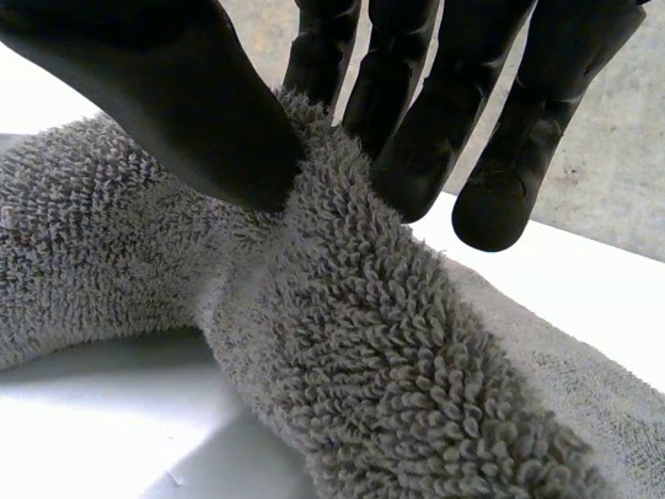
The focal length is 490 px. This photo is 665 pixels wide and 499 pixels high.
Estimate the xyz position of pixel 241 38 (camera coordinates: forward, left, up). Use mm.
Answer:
(824, 155, 359)

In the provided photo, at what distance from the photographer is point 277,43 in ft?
2.60

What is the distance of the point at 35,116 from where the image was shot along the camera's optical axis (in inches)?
25.12

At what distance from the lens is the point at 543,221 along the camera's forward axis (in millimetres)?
650

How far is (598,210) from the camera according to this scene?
620mm

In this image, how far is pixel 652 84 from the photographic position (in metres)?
0.56

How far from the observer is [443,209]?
629mm

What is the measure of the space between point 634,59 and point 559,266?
26.8 centimetres

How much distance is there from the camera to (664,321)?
470 mm

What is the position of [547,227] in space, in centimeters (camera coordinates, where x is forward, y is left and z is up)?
(63.8, -28.5, 2.8)

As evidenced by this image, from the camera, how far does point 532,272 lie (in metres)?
0.52

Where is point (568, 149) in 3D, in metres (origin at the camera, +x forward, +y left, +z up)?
(0.621, -0.305, 0.130)

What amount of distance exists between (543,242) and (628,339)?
184mm

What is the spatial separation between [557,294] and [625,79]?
295 millimetres

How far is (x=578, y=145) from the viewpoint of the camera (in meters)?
0.61
